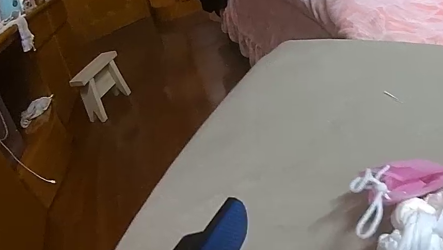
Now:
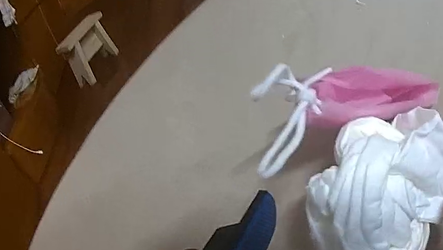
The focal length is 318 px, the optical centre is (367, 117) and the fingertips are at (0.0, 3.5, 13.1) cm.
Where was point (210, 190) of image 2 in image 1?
[296, 244]
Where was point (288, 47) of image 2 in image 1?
[333, 133]
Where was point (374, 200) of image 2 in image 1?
[424, 249]
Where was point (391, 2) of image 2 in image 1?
[413, 95]
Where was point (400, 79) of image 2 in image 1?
[430, 170]
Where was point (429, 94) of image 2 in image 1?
out of view
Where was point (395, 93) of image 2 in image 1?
[427, 180]
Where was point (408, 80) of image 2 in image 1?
[434, 170]
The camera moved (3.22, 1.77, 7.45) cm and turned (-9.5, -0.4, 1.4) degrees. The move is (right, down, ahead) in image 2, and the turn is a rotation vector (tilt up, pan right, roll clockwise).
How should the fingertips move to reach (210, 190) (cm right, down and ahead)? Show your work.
Match in image 1: (296, 244)
Lens distortion: too large to triangulate
Depth by eye ≈ 15.4 cm
Right of the camera ≈ -8.5 cm
Down from the camera ≈ 3.9 cm
From the fingertips = (right, down, depth) - fingertips = (-8.5, 3.9, 15.4) - (0.0, 3.5, 13.1) = (-8.5, 0.4, 2.3) cm
Between the fingers? no
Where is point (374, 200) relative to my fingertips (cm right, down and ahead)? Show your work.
Match in image 1: (424, 249)
Lens distortion: too large to triangulate
Depth by eye ≈ 9.7 cm
Right of the camera = (x - centre x) × depth / focal length = (374 - 367) × 9.7 / 318 = 0.2 cm
Down from the camera = (y - centre y) × depth / focal length = (200 - 117) × 9.7 / 318 = 2.5 cm
From the fingertips = (right, down, depth) - fingertips = (0.2, 2.5, 9.7) - (0.0, 3.5, 13.1) = (0.2, -1.0, -3.4) cm
Between the fingers? maybe
